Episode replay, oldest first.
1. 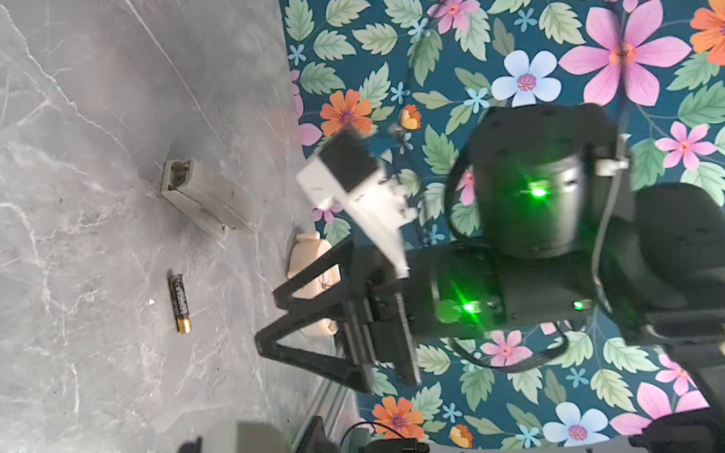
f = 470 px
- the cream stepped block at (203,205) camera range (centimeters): 38
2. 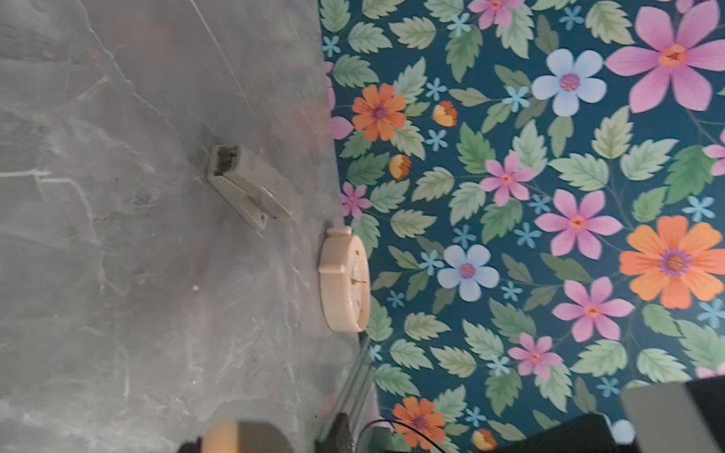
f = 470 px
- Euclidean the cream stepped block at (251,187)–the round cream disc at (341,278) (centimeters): 27
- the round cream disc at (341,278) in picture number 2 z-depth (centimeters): 61
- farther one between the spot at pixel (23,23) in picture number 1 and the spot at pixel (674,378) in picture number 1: spot at pixel (674,378) in picture number 1
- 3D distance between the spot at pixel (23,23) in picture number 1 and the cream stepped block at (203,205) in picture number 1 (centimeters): 18
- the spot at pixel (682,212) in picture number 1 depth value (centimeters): 31
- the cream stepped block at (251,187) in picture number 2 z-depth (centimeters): 37
